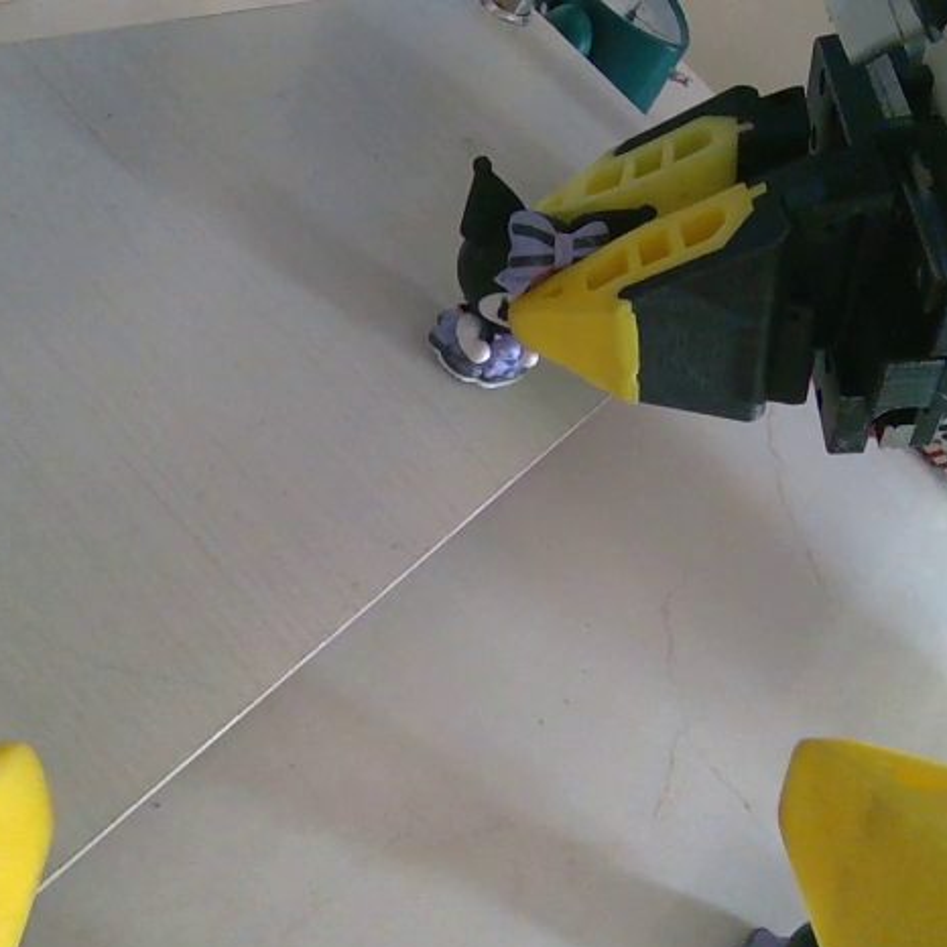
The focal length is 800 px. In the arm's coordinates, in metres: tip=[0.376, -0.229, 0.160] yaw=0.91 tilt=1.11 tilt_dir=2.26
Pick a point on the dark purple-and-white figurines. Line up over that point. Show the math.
Dark purple-and-white figurines: pixel (486, 285)
Where the gripper would land: (187, 921)
Offset right in the picture ≈ 0.040 m
Offset up in the picture ≈ 0.145 m
Picture right, in the arm's axes = (cos(yaw), sin(yaw)) = (cos(0.91), sin(0.91)) = (0.614, 0.790)
Picture up, in the arm's axes = (-sin(yaw), cos(yaw)) = (-0.790, 0.614)
Move = offset right × picture right + offset up × picture up = 0.040 × (0.614, 0.790) + 0.145 × (-0.790, 0.614) = (-0.090, 0.121) m
Target = tip + move = (0.376, -0.229) + (-0.090, 0.121) = (0.286, -0.108) m
Distance to move = √((-0.090)² + 0.121²) = 0.151 m
Lined up before moving (within 0.02 m)? 0.151 ≥ 0.02, so no
